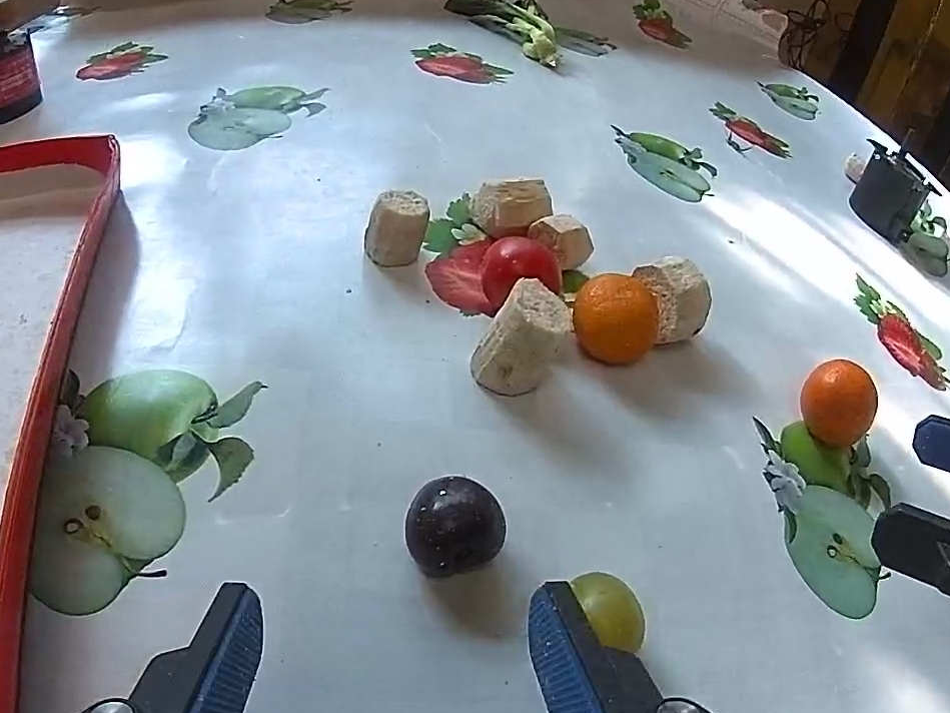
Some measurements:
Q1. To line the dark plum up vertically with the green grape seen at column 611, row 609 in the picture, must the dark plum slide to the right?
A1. yes

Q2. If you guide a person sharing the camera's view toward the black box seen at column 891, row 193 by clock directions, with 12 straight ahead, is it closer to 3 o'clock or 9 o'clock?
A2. 3 o'clock

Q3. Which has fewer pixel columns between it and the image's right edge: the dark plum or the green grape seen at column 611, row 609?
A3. the green grape

